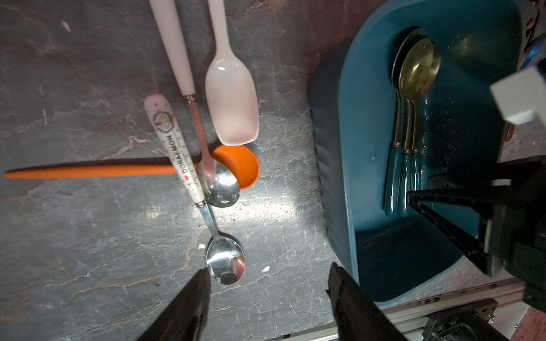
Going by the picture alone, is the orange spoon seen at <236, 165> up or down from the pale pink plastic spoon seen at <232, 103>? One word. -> down
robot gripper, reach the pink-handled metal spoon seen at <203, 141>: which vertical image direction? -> up
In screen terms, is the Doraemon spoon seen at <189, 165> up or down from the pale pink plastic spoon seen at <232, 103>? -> down
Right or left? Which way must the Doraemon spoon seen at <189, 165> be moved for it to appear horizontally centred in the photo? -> right
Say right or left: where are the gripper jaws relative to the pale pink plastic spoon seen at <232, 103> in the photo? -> right
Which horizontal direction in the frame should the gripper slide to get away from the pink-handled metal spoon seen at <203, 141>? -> right
